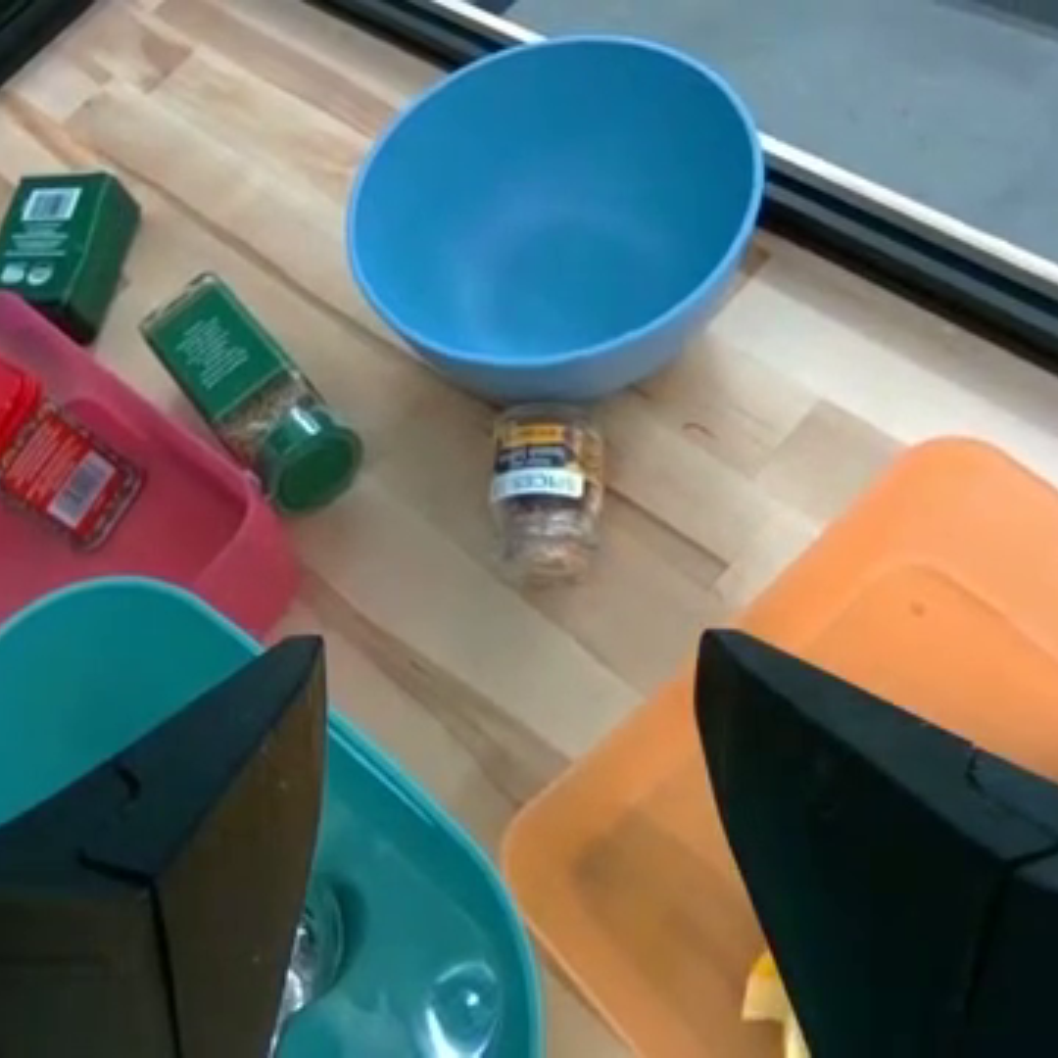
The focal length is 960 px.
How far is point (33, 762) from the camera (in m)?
0.284
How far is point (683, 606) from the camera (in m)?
0.342
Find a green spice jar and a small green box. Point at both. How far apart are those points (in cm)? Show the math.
Green spice jar: pixel (242, 383), depth ≈ 37.9 cm
Small green box: pixel (51, 239), depth ≈ 46.1 cm
Offset across the image ≈ 13.7 cm
Depth offset = 46.1 − 37.9 = 8.2 cm
Total distance = √(offset across the image² + depth offset²) = √(13.7² + 8.2²) = 16.0 cm
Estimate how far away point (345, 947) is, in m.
0.319
